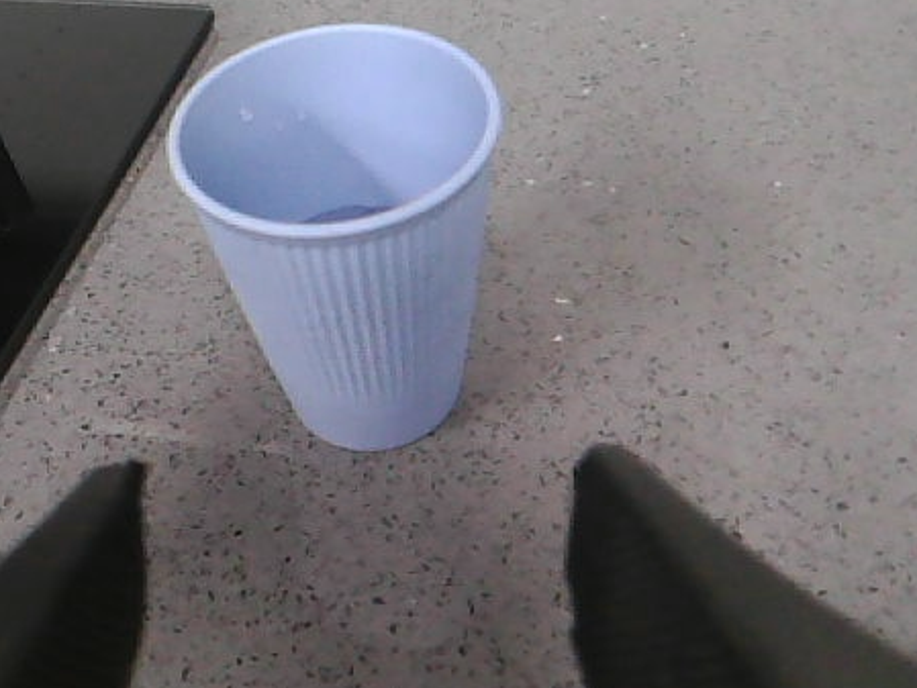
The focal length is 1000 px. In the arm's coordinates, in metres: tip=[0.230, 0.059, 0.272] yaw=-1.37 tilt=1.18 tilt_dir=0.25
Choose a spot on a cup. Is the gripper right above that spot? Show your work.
Cup: at (333, 150)
Spot straight below the gripper: below the picture
Offset right in the picture ≈ -0.014 m
Offset up in the picture ≈ 0.165 m
Picture right, in the arm's axes = (cos(yaw), sin(yaw)) = (cos(-1.37), sin(-1.37)) = (0.199, -0.980)
Picture up, in the arm's axes = (-sin(yaw), cos(yaw)) = (0.980, 0.199)
Move = offset right × picture right + offset up × picture up = -0.014 × (0.199, -0.980) + 0.165 × (0.980, 0.199) = (0.159, 0.047) m
Target = tip + move = (0.230, 0.059) + (0.159, 0.047) = (0.389, 0.106) m
Distance to move = √(0.159² + 0.047²) = 0.166 m
Lined up (within 0.02 m)? 0.166 ≥ 0.02, so no
